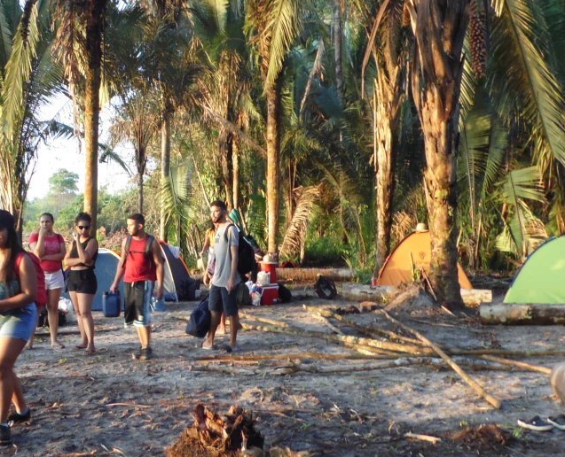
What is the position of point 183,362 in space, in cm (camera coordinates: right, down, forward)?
(-108, 145, 799)

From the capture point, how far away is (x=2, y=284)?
191 inches

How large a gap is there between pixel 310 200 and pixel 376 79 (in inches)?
272

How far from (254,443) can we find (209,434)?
11.0 inches

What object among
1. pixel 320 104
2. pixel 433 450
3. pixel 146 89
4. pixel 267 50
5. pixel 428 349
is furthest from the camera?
pixel 320 104

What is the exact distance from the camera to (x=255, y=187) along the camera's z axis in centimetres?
2387

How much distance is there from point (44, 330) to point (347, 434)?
632 cm

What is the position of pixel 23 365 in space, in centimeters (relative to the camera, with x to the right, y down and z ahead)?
(-279, 148, 782)

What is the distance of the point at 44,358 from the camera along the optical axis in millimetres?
8263

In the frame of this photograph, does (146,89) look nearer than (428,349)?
No

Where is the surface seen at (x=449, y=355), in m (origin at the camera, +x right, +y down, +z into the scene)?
(1.74, 1.34, 8.02)

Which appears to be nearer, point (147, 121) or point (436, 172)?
point (436, 172)

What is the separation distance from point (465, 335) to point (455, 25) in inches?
177

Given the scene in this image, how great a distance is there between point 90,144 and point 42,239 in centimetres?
382

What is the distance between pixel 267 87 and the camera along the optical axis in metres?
14.2

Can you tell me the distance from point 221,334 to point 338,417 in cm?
427

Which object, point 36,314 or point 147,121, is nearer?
point 36,314

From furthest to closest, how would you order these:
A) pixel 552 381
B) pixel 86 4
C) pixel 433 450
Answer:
1. pixel 86 4
2. pixel 552 381
3. pixel 433 450

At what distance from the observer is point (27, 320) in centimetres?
489

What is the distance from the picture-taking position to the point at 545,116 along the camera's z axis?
10888mm

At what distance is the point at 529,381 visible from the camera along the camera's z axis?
7007 millimetres

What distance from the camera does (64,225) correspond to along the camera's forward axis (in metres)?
38.4

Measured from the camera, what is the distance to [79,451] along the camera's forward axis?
487 cm
